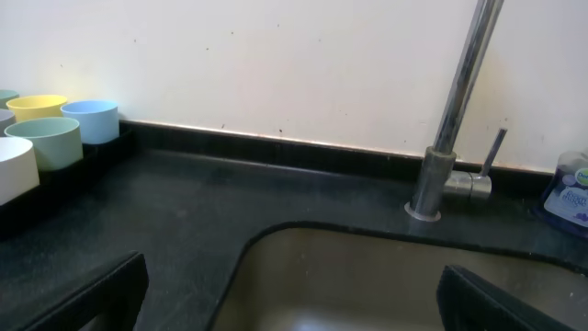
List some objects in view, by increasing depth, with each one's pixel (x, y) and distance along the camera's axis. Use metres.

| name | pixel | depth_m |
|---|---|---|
| black tray | [55, 188] | 0.361 |
| green cup | [56, 142] | 0.366 |
| metal sink | [298, 279] | 0.373 |
| metal faucet | [436, 176] | 0.377 |
| soap bottle | [563, 205] | 0.402 |
| yellow cup | [28, 108] | 0.445 |
| blue cup | [98, 119] | 0.450 |

